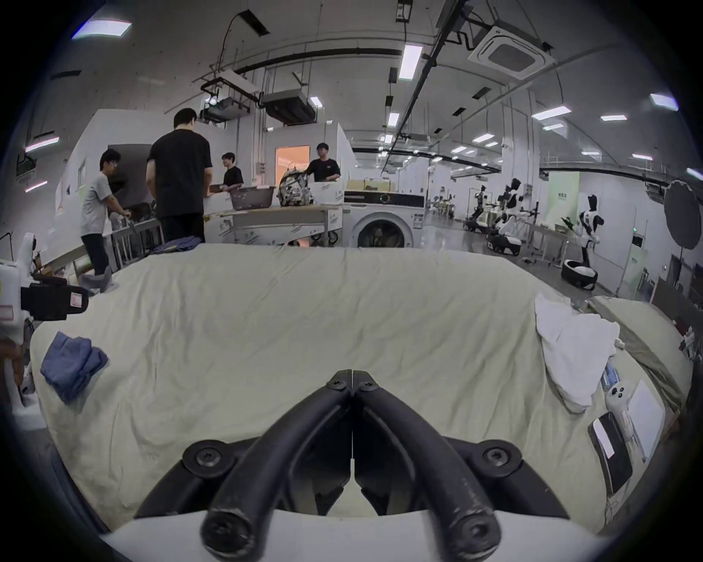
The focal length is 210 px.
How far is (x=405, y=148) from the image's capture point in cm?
649.3

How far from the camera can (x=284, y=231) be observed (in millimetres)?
1528

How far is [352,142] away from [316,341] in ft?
26.801

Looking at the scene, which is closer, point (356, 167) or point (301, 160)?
point (301, 160)

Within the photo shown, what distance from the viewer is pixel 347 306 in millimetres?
475

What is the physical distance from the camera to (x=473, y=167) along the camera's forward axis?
227.85 inches

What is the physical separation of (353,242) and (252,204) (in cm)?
79.5

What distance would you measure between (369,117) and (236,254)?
786.2 cm

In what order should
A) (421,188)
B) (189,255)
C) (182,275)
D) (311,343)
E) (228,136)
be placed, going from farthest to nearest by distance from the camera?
(421,188)
(228,136)
(189,255)
(182,275)
(311,343)

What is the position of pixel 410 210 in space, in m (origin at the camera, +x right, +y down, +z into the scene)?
(0.413, -0.496, 1.364)

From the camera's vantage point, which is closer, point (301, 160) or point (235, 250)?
point (235, 250)

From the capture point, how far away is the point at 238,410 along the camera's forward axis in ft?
0.728

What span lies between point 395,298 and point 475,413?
1.093ft

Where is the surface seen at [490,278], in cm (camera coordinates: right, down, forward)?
(50.1, -1.1, 64.2)

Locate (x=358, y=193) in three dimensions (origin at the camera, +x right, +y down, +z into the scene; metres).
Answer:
(0.047, -0.607, 1.355)

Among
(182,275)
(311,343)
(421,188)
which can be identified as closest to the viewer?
(311,343)

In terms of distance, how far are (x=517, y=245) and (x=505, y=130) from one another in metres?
4.338

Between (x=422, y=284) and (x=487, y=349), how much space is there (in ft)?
0.950

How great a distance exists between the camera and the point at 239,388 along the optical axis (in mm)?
255

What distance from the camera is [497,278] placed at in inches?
25.54

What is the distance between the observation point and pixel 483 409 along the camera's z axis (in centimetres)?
22.0

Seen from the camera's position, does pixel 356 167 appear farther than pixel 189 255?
Yes

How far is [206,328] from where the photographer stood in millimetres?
367
